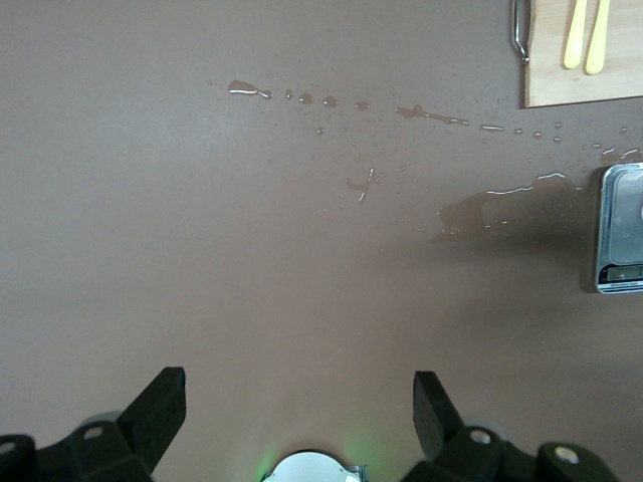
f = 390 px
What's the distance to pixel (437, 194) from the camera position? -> Around 604 millimetres.
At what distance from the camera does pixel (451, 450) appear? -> Around 99 millimetres.
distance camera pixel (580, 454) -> Around 94 millimetres.
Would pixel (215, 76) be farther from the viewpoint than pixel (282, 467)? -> No.
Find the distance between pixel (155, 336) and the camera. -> Around 667 millimetres.
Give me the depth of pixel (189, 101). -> Around 574 millimetres.
